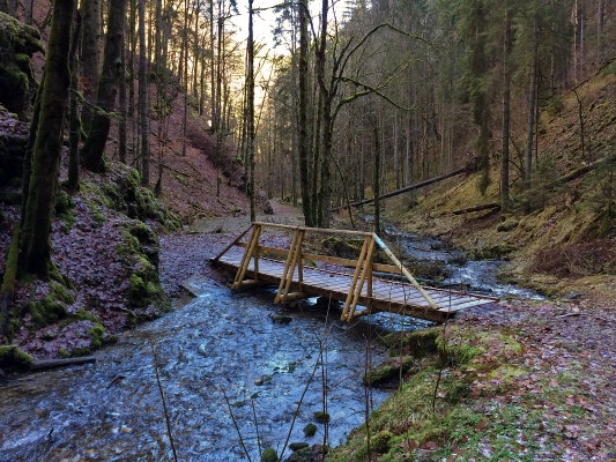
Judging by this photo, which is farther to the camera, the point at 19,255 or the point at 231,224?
the point at 231,224

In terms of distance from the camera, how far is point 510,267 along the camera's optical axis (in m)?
13.4

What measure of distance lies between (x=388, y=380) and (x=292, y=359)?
1656mm

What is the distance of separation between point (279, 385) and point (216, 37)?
3455cm

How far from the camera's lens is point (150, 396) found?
542cm

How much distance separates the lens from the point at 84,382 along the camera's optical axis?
18.7 feet

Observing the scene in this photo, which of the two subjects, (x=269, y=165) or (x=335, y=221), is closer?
(x=335, y=221)

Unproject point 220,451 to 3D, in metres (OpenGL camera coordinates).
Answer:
(-0.87, -2.18, -4.31)

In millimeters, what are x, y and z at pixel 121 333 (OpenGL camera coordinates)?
(-3275, -1801, -7686)

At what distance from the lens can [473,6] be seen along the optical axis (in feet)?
77.4

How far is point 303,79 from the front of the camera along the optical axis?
14.7 metres

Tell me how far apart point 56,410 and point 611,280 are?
10205 millimetres

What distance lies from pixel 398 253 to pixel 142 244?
7421 mm

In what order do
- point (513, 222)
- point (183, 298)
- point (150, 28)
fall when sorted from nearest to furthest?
point (183, 298) < point (513, 222) < point (150, 28)

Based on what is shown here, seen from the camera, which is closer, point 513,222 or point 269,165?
point 513,222

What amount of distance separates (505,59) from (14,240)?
20.9 m

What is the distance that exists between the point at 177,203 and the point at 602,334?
62.3 feet

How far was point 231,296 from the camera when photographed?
10778mm

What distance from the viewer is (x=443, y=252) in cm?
1734

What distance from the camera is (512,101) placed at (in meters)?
27.2

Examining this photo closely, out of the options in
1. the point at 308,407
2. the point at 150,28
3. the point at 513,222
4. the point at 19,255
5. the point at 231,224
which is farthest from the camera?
the point at 150,28

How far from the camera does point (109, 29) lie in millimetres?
12288

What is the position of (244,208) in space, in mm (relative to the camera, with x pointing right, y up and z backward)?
(-4181, 1481, -28685)
